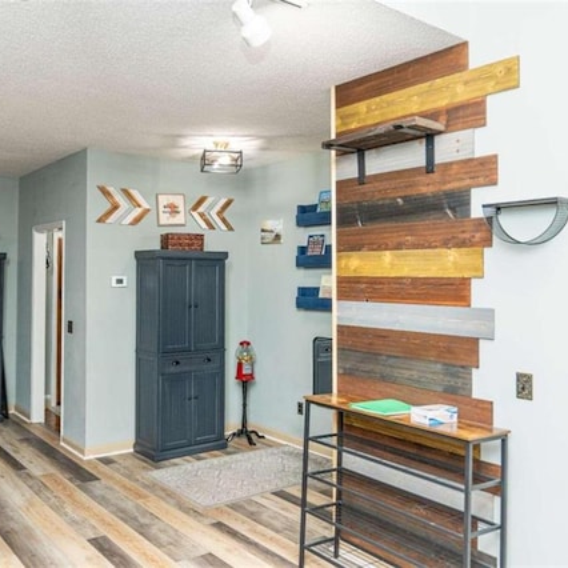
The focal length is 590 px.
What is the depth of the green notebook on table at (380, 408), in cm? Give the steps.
Edges: (350, 407), (411, 407)
Physical span ≈ 29.4 cm
Span in pixels = 411 - 350 = 61 px
Distance = focal length * physical span / span in pixels = 590 * 29.4 / 61 = 284.4 cm
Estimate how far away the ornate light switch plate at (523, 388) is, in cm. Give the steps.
Edges: (524, 372), (524, 400)
Physical span ≈ 11.9 cm
Span in pixels = 400 - 372 = 28 px
Distance = focal length * physical span / span in pixels = 590 * 11.9 / 28 = 250.8 cm
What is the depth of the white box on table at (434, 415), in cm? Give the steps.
Edges: (410, 415), (458, 415)
Physical span ≈ 21.1 cm
Span in pixels = 458 - 410 = 48 px
Distance = focal length * physical span / span in pixels = 590 * 21.1 / 48 = 259.4 cm
